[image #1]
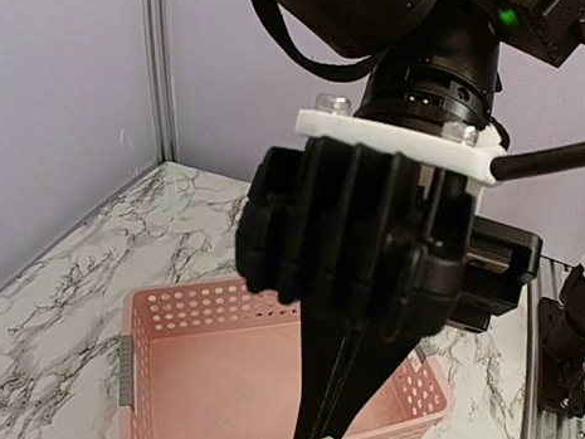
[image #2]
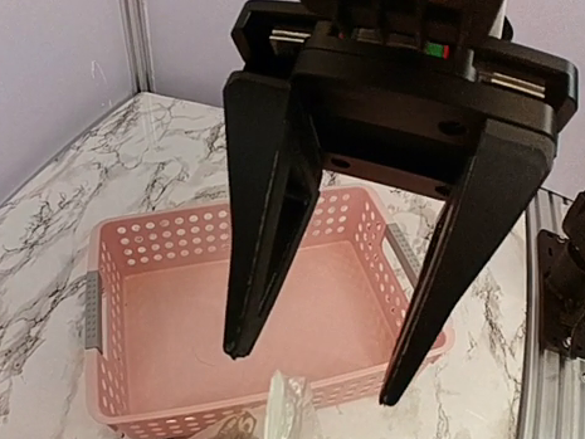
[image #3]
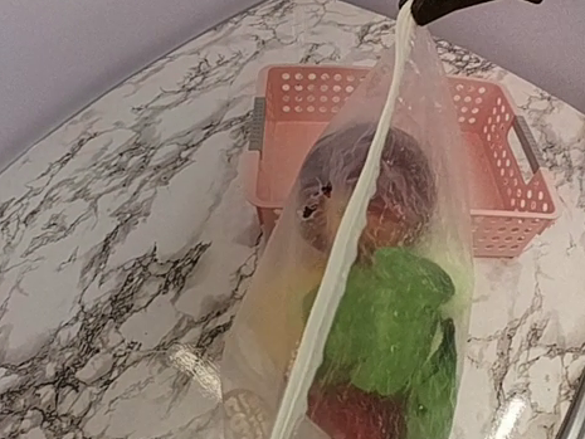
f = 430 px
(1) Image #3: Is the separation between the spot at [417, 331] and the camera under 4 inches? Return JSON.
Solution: {"value": false}
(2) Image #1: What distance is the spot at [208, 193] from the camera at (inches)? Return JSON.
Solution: {"value_in": 29.1}
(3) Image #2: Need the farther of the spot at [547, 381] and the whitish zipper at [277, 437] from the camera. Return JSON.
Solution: {"value": "spot at [547, 381]"}
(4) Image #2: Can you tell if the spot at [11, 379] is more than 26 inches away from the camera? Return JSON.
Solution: {"value": false}
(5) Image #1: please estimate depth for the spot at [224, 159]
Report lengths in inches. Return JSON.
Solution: {"value_in": 32.5}
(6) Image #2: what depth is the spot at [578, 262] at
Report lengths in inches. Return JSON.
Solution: {"value_in": 16.2}
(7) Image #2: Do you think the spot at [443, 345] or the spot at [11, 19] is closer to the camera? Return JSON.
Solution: {"value": "spot at [443, 345]"}
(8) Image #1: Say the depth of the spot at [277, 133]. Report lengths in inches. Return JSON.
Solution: {"value_in": 29.6}
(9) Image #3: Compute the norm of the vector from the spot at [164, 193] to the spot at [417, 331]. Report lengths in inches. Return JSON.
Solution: {"value_in": 14.1}
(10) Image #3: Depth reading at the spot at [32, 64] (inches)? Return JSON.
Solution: {"value_in": 18.9}
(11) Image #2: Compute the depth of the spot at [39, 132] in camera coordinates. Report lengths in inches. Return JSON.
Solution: {"value_in": 22.7}
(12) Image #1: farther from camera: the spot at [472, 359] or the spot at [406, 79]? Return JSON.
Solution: {"value": "spot at [472, 359]"}
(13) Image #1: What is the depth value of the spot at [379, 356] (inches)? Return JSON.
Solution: {"value_in": 4.9}
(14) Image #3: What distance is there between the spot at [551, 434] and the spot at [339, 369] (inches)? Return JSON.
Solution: {"value_in": 11.4}
